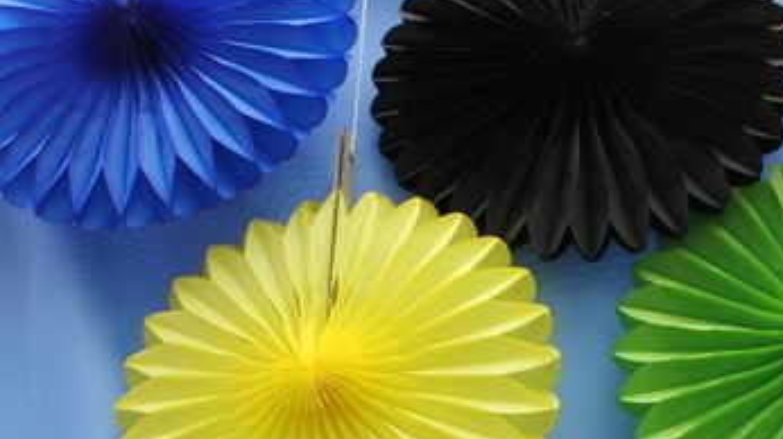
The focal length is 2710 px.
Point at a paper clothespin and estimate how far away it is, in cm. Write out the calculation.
Location: (340, 207)
Endpoints: (329, 313), (347, 127)
Size in the image = √((347 - 329)² + (313 - 127)²) = 187 px
Physical size ≈ 7.2 cm
Depth = focal length × physical size / size in the image = 2710 × 7.2 / 187 = 104.3 cm
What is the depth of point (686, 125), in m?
1.000
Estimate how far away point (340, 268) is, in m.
0.999
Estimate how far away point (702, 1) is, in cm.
100.2
